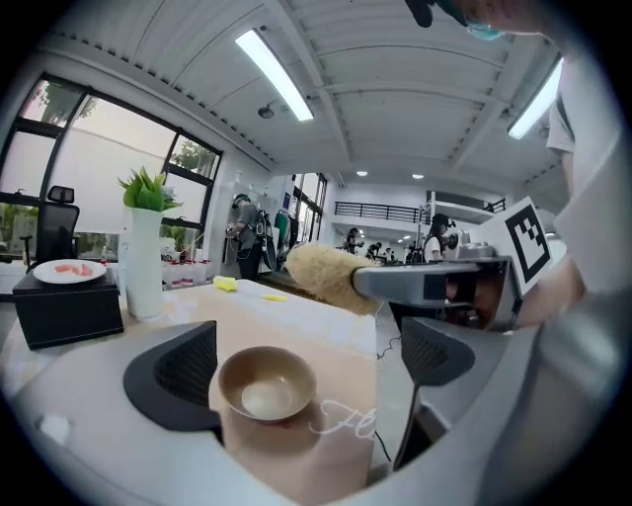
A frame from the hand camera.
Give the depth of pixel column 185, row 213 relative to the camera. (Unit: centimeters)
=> 209.5
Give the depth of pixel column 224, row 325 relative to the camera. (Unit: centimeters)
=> 29.6
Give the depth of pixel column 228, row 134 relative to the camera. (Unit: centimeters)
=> 211.0
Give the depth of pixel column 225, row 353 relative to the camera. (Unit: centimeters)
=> 21.5
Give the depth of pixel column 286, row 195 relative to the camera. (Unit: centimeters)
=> 435.8
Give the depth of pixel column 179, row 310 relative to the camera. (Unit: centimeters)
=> 29.0
